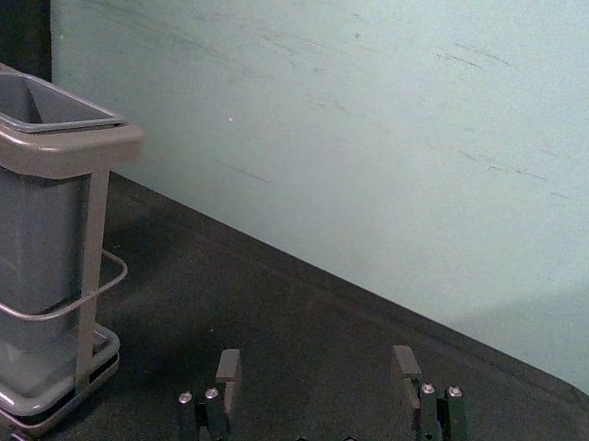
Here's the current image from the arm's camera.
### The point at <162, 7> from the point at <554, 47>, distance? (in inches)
about 25.8 inches

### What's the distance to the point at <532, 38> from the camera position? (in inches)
about 21.7 inches

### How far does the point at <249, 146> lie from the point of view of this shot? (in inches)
about 29.1 inches

